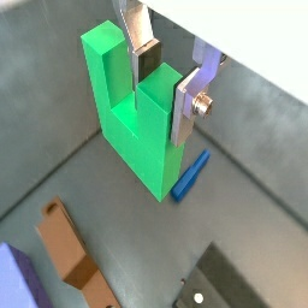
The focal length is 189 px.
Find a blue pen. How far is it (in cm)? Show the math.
Pixel: (189, 178)
Edge pixels: (173, 198), (209, 151)
Apparent span = √((209 − 173)² + (198 − 151)²) = 59 px
Actual span ≈ 10.4 cm
Distance from the camera = focal length × actual span ÷ apparent span = 189 × 10.4 ÷ 59 = 33.3 cm
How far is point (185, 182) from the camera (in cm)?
33.7
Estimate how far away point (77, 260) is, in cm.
20.3
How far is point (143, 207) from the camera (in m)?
0.34
